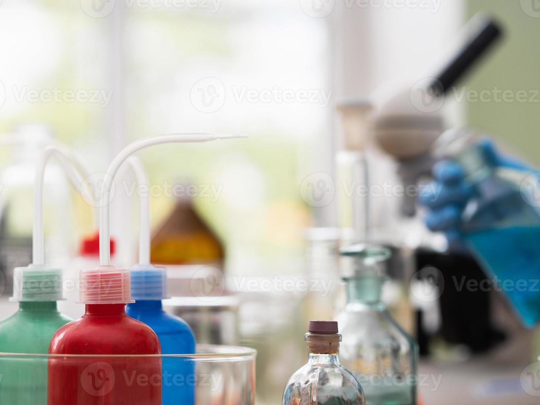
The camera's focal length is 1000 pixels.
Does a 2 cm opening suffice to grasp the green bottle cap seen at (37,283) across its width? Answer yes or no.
No

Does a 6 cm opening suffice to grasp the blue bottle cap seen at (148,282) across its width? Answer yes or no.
Yes

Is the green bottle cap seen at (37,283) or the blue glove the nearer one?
The green bottle cap

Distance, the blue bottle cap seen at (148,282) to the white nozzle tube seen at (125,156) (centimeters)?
8.2 cm

